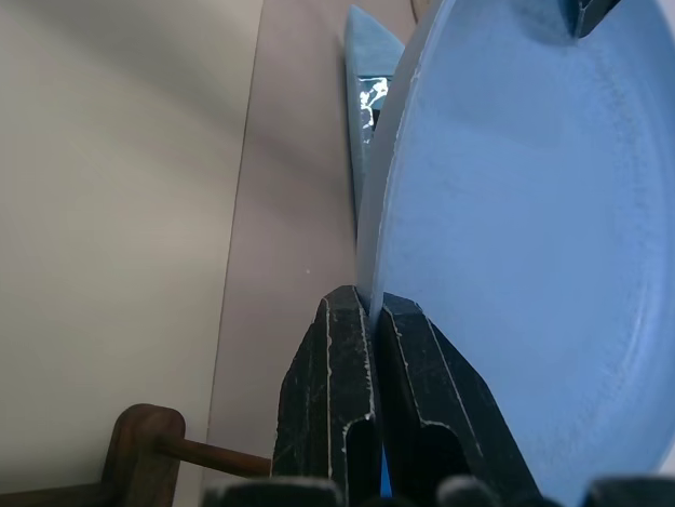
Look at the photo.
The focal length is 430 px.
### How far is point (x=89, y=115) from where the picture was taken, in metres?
0.189

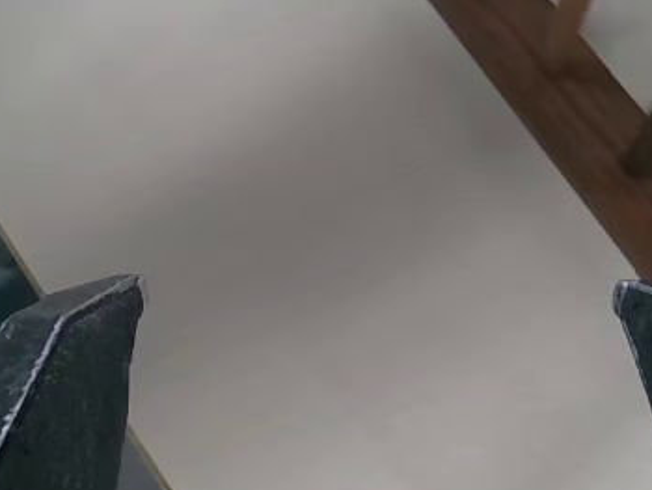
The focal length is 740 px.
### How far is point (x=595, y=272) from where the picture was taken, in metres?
0.213

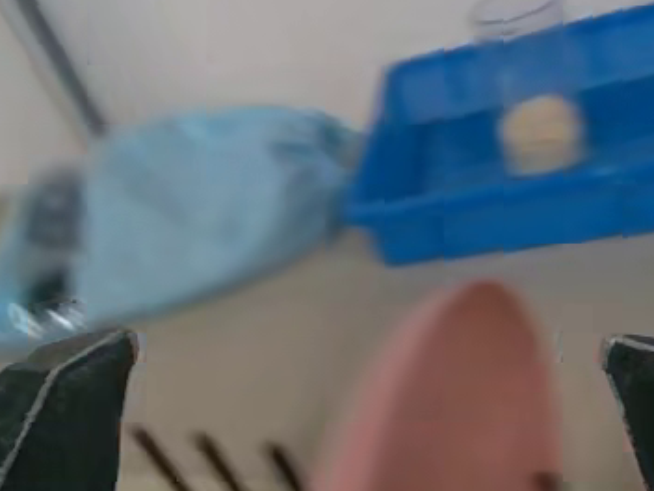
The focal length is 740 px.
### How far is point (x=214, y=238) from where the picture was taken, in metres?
0.577

